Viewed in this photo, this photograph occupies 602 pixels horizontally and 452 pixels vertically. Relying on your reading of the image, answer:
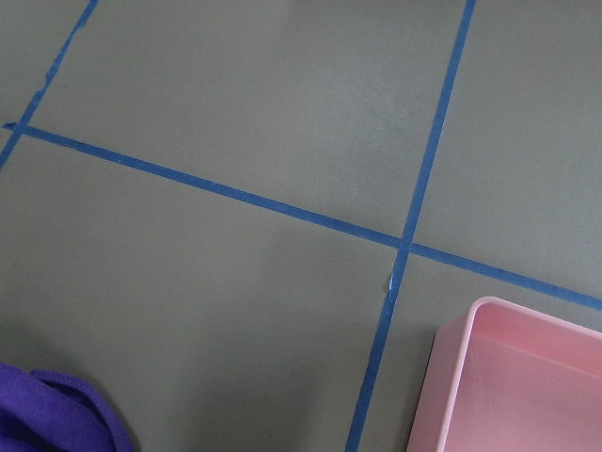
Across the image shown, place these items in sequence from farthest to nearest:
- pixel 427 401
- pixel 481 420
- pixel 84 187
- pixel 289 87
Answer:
pixel 289 87 > pixel 84 187 > pixel 481 420 > pixel 427 401

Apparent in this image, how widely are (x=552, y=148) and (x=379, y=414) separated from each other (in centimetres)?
30.5

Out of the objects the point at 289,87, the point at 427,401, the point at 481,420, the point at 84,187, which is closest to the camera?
the point at 427,401

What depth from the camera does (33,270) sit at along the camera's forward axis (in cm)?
40.2

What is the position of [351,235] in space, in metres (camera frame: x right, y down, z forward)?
(0.046, 0.011, 0.407)

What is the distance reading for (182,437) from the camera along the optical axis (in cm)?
36.1

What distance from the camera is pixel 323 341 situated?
14.98 inches

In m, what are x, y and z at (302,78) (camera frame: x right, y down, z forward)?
(0.000, -0.153, 0.457)

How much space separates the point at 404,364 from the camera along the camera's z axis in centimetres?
37.3

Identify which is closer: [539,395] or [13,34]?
[539,395]

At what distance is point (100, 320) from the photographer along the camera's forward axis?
0.389 m

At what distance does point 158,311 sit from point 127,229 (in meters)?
0.085

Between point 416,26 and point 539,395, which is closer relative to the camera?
point 539,395

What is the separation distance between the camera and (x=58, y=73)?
0.463 meters

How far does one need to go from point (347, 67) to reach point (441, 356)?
0.302 metres

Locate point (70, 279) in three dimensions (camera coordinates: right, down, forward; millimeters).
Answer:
(-213, 50, 399)

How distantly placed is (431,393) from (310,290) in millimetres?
130

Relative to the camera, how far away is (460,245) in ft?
1.323

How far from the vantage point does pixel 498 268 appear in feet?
1.301

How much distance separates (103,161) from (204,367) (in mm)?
225

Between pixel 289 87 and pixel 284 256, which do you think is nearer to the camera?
pixel 284 256

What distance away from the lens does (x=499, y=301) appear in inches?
11.26

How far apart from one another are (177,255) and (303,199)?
5.10 inches
